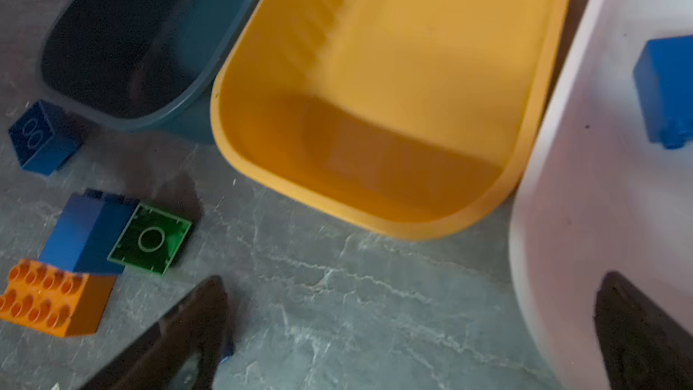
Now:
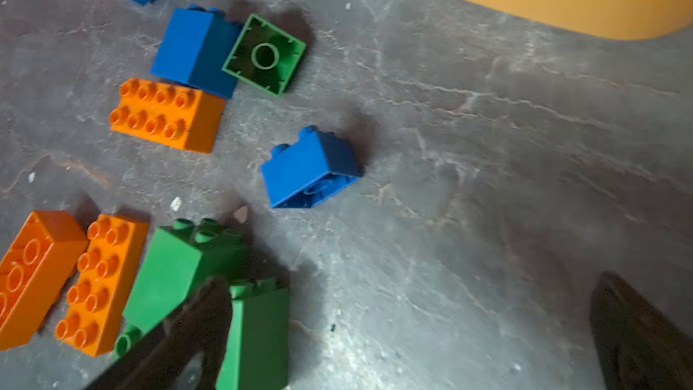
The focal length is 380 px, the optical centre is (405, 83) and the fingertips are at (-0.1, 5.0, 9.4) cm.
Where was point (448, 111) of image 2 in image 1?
[308, 287]
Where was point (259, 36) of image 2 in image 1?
[146, 221]
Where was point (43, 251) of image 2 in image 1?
out of view
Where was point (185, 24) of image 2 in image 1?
[77, 211]
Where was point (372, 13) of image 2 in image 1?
[253, 190]
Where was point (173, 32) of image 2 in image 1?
[68, 213]
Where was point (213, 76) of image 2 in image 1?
[99, 262]
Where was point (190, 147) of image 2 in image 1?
[71, 334]
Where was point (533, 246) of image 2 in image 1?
out of view
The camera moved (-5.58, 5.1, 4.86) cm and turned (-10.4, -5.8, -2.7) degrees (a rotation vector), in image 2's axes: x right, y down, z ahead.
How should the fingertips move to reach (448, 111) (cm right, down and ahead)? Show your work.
Same point in image 1: (308, 287)
Lens distortion: small
With the camera's turn undone = (308, 287) rotated by (10.4, 5.8, 2.7) degrees = (347, 199)
Disparity in x = 347 - 448 = -101 px
Pixels from centre = 347 - 405 = -58 px
Depth = (focal length × move right - pixels from centre × move ahead) / disparity = (380 × (-5.58) - (-58) × 4.86) / (-101) = (-2120.4 - (-281.88)) / (-101) = -1838.52 / (-101) = 18.2 cm
Right of the camera = (x - centre x) × depth / focal length = (448 - 405) × 18.2 / 380 = 2.1 cm
Down from the camera = (y - centre y) × depth / focal length = (111 - 83) × 18.2 / 380 = 1.3 cm
Offset = (right, down, depth) - fingertips = (2.1, 1.3, 18.2) - (-0.1, 5.0, 9.4) = (2.2, -3.7, 8.8) cm
Between the fingers? no
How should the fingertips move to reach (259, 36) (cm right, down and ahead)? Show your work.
Same point in image 1: (146, 221)
Lens distortion: small, but non-square pixels can throw off triangulation
Depth ≈ 20.7 cm
Right of the camera ≈ -8.0 cm
Down from the camera ≈ -2.4 cm
Offset = (right, down, depth) - fingertips = (-8.0, -2.4, 20.7) - (-0.1, 5.0, 9.4) = (-7.9, -7.4, 11.3) cm
Between the fingers? no
